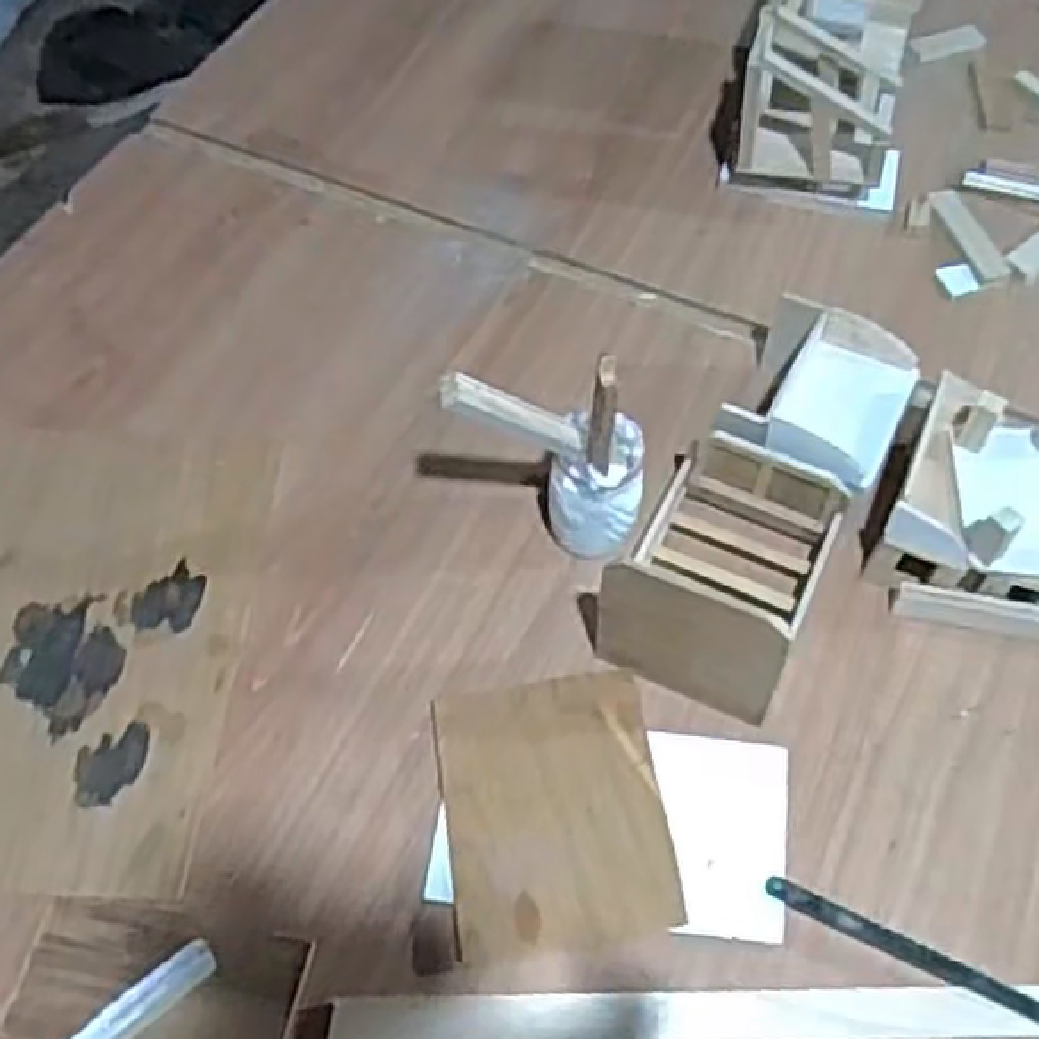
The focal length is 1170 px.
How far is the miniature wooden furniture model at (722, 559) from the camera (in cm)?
77.4
